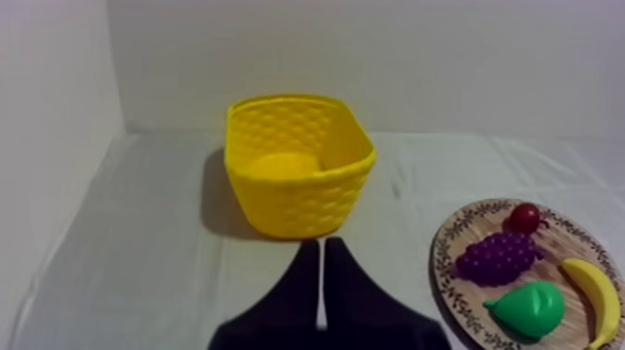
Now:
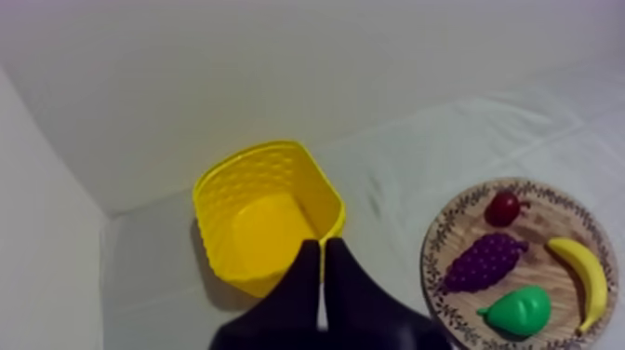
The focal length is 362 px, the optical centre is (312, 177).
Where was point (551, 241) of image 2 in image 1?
[566, 260]
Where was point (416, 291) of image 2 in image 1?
[422, 271]
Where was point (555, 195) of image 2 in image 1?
[573, 228]
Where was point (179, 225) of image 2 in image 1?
[194, 154]
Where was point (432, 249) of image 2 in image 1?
[447, 236]
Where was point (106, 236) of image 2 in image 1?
[117, 146]
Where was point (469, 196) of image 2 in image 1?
[490, 205]
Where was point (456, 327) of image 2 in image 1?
[459, 310]
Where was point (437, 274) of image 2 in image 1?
[448, 258]
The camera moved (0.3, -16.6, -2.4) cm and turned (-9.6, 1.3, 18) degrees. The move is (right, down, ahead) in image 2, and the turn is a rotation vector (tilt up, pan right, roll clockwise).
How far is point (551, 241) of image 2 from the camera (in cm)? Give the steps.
Same point in image 1: (566, 260)
Lens distortion: too large to triangulate
Estimated depth ≈ 45.6 cm
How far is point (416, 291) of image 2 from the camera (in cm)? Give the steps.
Same point in image 1: (422, 271)
Lens distortion: too large to triangulate
Estimated depth ≈ 48.1 cm
